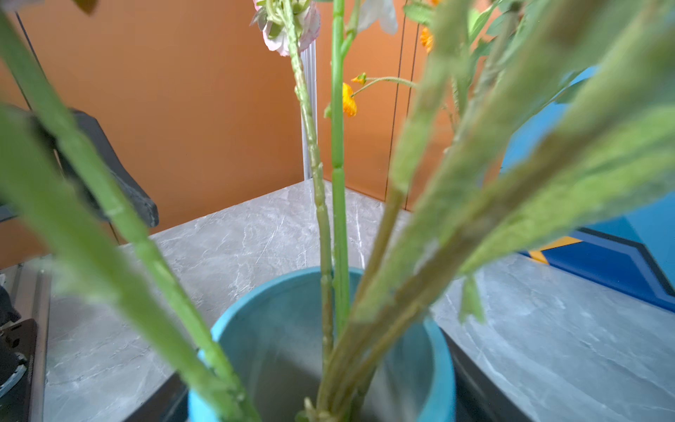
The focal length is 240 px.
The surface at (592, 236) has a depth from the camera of 450mm.
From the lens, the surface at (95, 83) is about 488mm away.
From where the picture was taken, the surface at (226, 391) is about 66mm away.
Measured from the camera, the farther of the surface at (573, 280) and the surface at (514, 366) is the surface at (573, 280).
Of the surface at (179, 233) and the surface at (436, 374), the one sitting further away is the surface at (179, 233).
